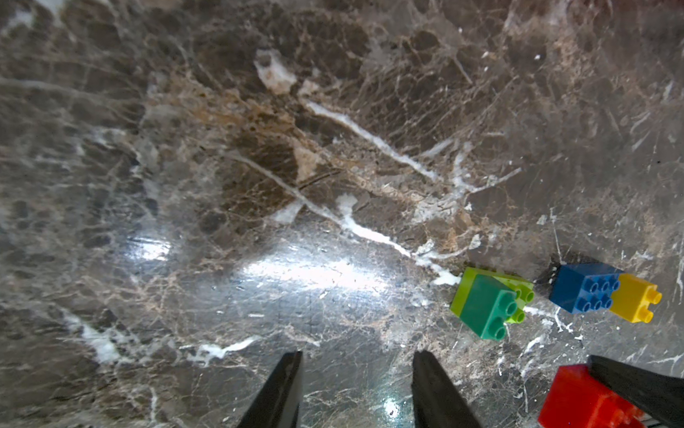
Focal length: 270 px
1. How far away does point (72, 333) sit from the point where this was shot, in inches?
4.6 in
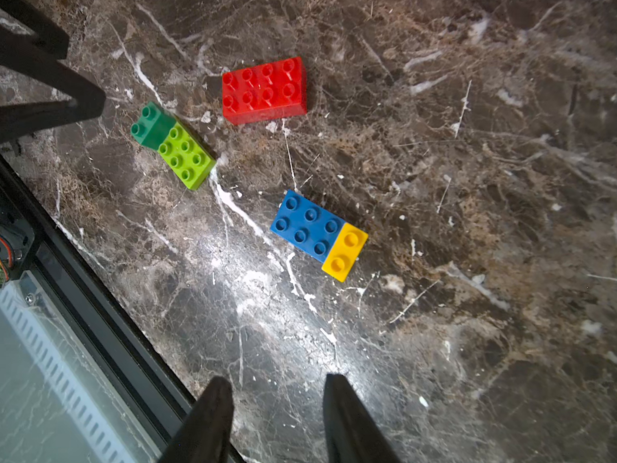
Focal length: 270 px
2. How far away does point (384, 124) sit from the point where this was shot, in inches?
8.0 in
